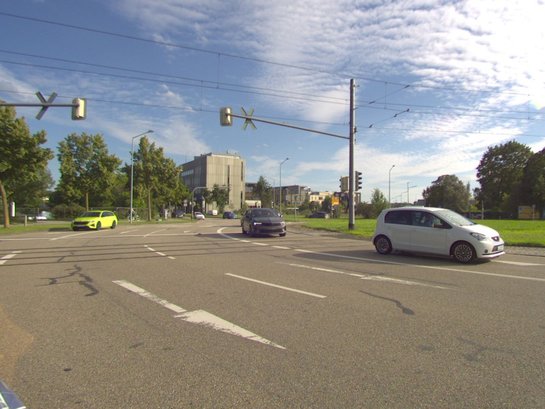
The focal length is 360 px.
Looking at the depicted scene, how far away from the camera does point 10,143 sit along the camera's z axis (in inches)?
965

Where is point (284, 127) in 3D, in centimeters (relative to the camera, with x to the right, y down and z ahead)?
(63, -401, 1916)

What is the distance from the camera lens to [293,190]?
50.5m

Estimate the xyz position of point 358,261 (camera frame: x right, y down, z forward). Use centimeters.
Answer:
(239, 153, 997)

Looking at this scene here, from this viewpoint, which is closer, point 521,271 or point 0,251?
point 521,271

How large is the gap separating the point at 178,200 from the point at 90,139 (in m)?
34.8

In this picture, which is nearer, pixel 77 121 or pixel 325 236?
pixel 77 121

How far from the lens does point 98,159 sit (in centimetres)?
3616

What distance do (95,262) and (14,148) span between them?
20507 millimetres

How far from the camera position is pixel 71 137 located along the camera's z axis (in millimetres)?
36020

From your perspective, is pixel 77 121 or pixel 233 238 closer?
pixel 77 121

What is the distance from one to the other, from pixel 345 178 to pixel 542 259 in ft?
38.1

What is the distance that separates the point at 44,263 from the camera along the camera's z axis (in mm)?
10086

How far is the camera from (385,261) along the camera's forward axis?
10.0 m

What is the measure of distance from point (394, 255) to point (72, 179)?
3238cm

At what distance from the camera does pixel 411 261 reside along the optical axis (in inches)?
383

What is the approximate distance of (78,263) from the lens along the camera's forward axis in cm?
1022

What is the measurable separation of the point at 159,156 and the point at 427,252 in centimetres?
3928

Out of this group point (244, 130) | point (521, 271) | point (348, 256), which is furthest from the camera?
point (244, 130)

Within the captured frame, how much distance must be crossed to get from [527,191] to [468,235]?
261ft

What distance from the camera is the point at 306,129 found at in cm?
1970

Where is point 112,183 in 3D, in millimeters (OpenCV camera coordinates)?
(-17159, -2199, 38543)

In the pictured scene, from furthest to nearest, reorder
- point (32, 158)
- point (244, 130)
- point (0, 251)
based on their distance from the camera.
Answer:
1. point (32, 158)
2. point (244, 130)
3. point (0, 251)
